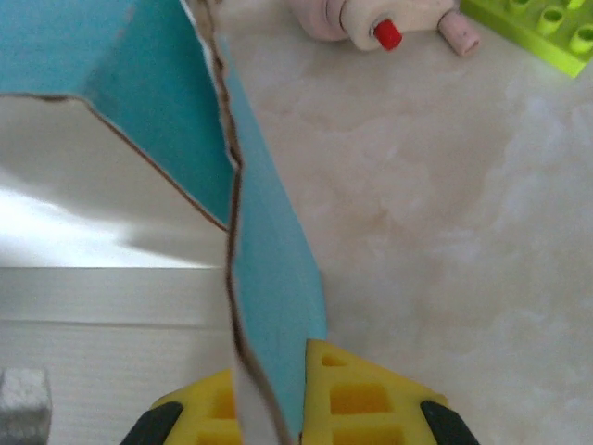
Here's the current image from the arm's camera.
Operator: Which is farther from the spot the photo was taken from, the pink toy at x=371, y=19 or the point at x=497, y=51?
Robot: point at x=497, y=51
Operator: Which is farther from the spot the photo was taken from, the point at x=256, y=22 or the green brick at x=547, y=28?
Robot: point at x=256, y=22
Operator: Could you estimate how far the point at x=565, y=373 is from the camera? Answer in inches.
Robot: 5.3
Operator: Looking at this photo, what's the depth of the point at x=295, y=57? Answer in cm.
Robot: 19.2
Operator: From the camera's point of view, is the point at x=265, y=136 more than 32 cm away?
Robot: No
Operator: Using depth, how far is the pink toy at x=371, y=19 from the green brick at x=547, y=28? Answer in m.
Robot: 0.078
